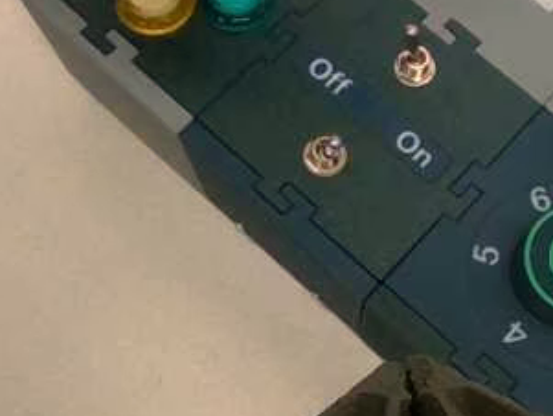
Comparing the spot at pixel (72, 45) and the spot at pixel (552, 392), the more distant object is the spot at pixel (72, 45).
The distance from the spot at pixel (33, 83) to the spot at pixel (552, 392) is 306mm.
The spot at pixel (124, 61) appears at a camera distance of 331mm.
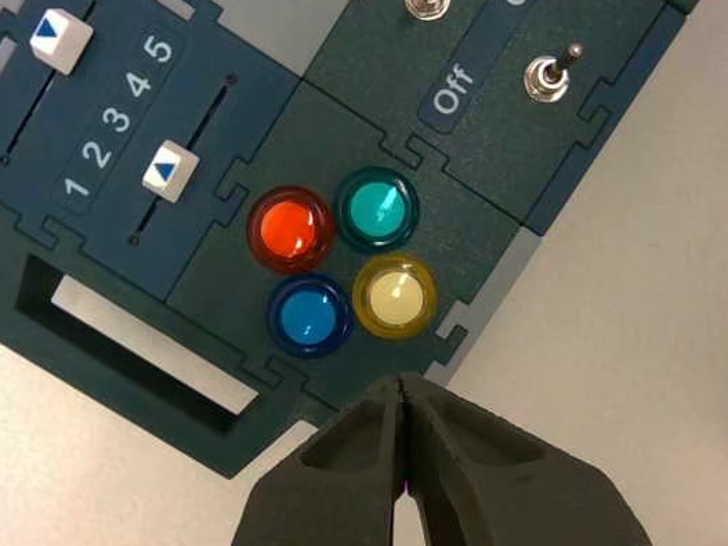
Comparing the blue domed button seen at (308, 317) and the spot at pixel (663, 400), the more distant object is the spot at pixel (663, 400).
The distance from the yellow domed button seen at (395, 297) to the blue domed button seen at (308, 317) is 33mm.
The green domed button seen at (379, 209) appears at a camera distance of 221mm.
